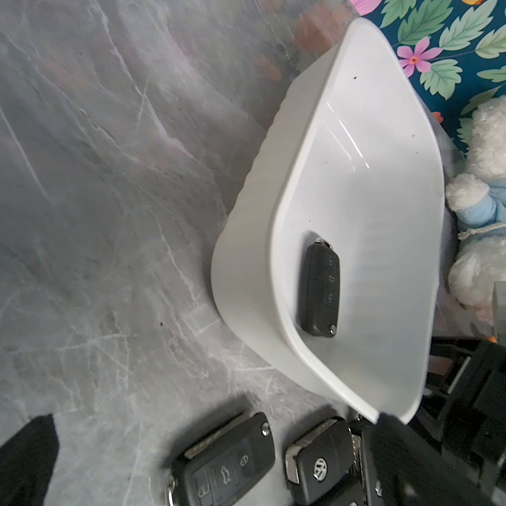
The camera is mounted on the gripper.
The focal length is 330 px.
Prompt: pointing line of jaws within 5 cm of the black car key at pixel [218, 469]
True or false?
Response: false

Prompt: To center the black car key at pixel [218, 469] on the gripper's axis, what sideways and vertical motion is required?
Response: left 0.1 cm; down 8.5 cm

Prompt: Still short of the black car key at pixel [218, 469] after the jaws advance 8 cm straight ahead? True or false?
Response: false

